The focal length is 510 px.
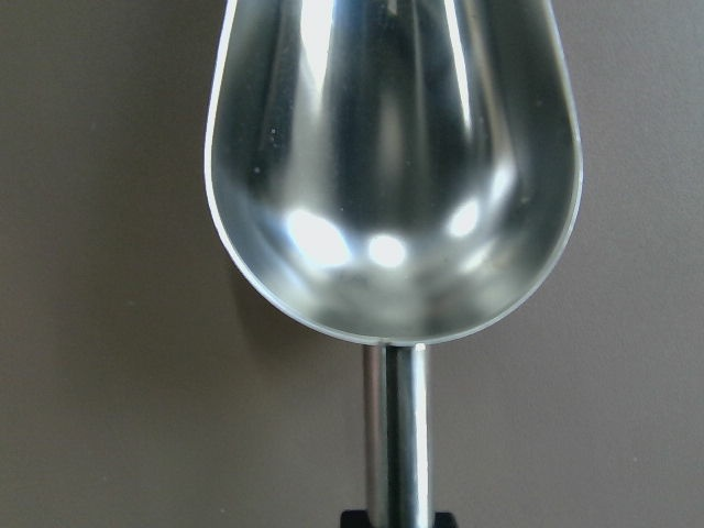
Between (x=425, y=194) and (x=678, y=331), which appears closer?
(x=425, y=194)

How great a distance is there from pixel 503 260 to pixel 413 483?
6.3 centimetres

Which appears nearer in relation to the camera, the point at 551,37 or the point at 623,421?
the point at 551,37

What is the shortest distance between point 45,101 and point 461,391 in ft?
0.560

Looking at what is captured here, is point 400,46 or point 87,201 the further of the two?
point 87,201

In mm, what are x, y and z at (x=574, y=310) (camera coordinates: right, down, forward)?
(78, 17, 179)

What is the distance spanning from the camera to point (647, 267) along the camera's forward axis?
0.586 ft

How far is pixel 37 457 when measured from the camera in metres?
0.178

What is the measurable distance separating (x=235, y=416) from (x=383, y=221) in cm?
8.8

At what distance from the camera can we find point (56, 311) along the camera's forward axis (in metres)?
0.173

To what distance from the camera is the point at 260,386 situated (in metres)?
0.178

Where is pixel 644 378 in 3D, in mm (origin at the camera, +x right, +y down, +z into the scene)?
(105, 42, 183)

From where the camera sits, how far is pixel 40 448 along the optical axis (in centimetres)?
17.8

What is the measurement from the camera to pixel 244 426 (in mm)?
180

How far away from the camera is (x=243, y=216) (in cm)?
13.9

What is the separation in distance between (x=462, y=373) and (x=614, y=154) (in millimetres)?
92

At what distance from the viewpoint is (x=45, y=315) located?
6.80 inches

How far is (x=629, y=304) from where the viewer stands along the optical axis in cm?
18.0

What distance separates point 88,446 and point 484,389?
0.463 feet

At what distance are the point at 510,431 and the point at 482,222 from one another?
0.279ft

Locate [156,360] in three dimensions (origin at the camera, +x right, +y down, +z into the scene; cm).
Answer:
(-6.8, 3.4, 17.6)
